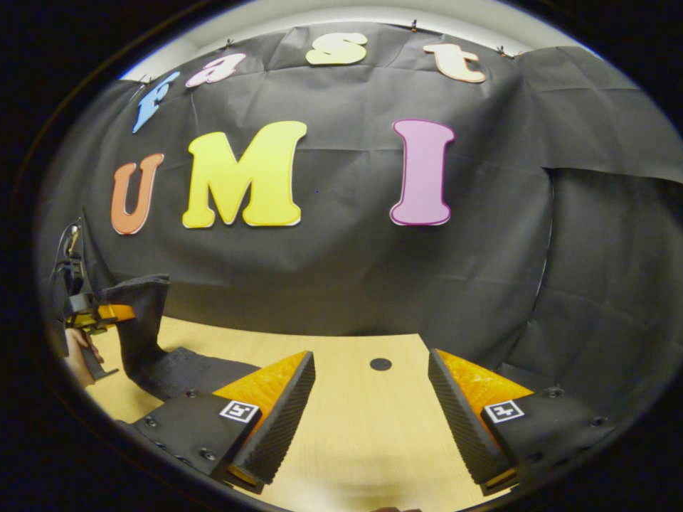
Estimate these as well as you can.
* **the spot at <336, 348> depth from viewpoint:** 67 centimetres.
* **the spot at <319, 205> depth from viewpoint:** 64 centimetres.
* **the spot at <427, 294> distance from lens:** 71 centimetres.
* **measured depth of the spot at <252, 286>:** 70 centimetres.
* **3D distance between the spot at <208, 232> and the spot at <336, 348>:** 59 centimetres.
* **the spot at <356, 137> z-depth:** 59 centimetres.
* **direct distance the spot at <397, 157>–the spot at <356, 137>:** 14 centimetres.
